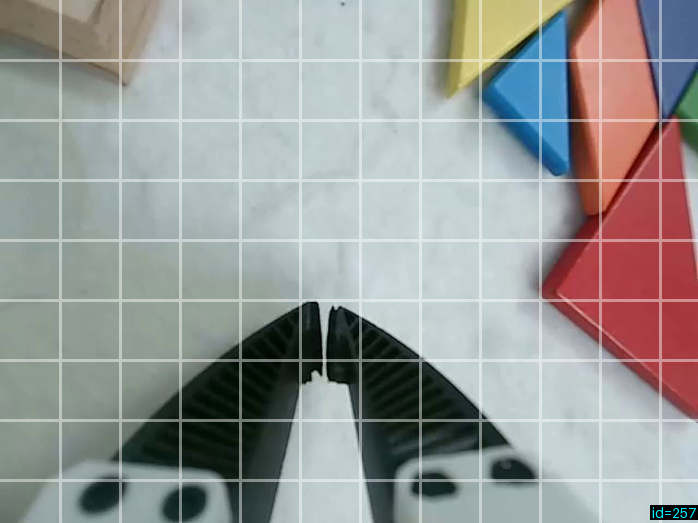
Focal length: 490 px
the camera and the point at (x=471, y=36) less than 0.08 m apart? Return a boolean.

False

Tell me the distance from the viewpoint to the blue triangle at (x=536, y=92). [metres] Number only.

0.140

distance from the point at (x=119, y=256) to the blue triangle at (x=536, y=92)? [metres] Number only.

0.121

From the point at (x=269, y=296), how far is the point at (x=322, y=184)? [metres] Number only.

0.033

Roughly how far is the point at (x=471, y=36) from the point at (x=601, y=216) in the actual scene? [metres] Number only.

0.064

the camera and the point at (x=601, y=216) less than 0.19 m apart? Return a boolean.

True

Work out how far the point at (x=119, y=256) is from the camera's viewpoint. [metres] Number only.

0.126

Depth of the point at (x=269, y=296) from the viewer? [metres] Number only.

0.130

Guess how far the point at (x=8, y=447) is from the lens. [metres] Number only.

0.121

